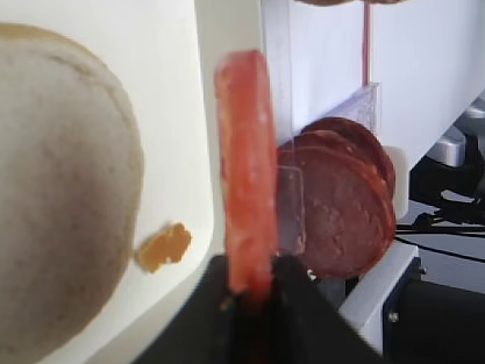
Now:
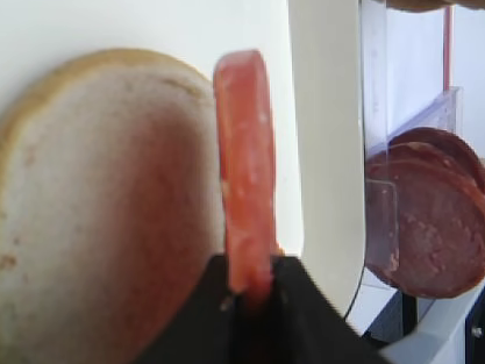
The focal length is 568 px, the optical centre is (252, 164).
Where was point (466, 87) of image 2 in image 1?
[385, 83]
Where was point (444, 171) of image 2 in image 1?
[347, 157]
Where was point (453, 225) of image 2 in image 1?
[354, 208]
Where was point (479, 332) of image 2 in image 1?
[395, 317]
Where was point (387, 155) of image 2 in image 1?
[293, 141]
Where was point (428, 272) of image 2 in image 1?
[332, 254]
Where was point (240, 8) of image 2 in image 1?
out of view
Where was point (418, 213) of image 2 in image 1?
[322, 197]
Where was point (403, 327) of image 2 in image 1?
hidden
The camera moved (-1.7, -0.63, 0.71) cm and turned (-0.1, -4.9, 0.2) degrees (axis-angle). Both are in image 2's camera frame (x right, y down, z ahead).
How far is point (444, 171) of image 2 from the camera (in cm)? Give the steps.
Same point in image 1: (347, 157)
Lens distortion: small
Without the rotation = (347, 157) rotated by (0.1, 4.9, -0.2) degrees = (398, 155)
Parallax in x = 398 − 444 = -46 px
Pixels from centre = 398 − 252 = 146 px
Depth = (focal length × move right − pixels from centre × move ahead) / parallax = (568 × (-1.7) − 146 × 0.71) / (-46) = (-965.6 − 103.66) / (-46) = -1069.26 / (-46) = 23.2 cm
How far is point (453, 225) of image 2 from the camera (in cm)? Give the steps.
Same point in image 1: (354, 208)
Lens distortion: small
Without the rotation = (354, 208) rotated by (0.1, 4.9, -0.2) degrees = (405, 207)
Parallax in x = 405 − 453 = -48 px
Pixels from centre = 405 − 252 = 153 px
Depth = (focal length × move right − pixels from centre × move ahead) / parallax = (568 × (-1.7) − 153 × 0.71) / (-48) = (-965.6 − 108.63) / (-48) = -1074.23 / (-48) = 22.4 cm
